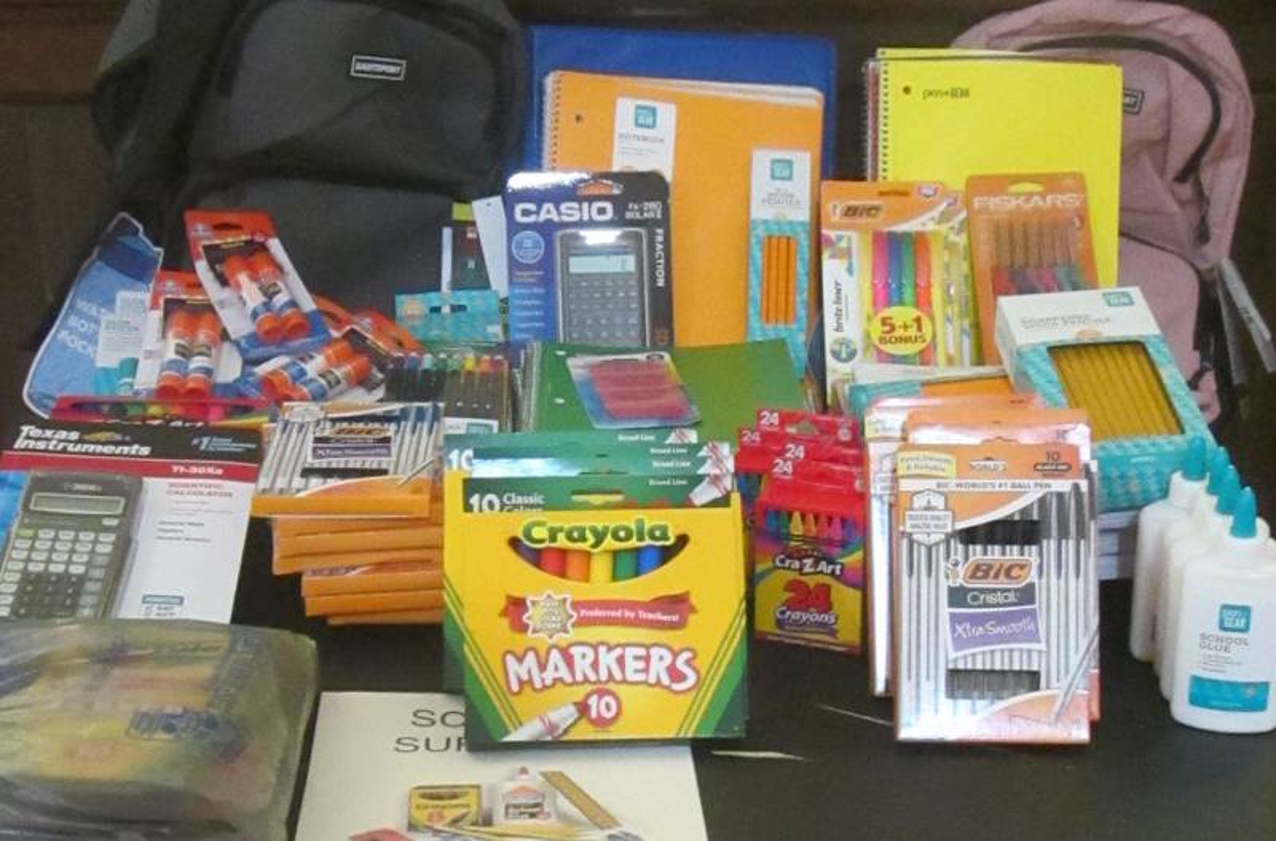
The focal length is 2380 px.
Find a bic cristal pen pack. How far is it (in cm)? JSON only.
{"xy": [994, 594], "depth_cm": 136.0}
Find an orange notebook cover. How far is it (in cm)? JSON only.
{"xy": [693, 173], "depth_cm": 174.3}
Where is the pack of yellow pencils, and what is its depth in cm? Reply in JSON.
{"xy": [1106, 382], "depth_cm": 150.3}
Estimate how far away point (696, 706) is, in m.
1.352
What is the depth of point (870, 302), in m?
1.668
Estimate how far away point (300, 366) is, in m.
1.617
